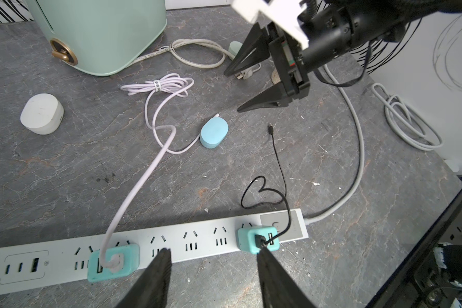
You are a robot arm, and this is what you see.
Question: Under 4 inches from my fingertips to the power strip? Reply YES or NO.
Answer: NO

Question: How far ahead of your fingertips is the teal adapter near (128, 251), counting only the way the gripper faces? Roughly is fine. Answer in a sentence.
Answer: The approach depth from the fingertips to the teal adapter near (128, 251) is about 2 inches.

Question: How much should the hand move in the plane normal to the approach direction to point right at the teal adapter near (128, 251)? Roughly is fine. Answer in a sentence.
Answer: The sideways and vertical offset from the gripper's axis to the teal adapter near (128, 251) is 3 inches left and 3 inches down.

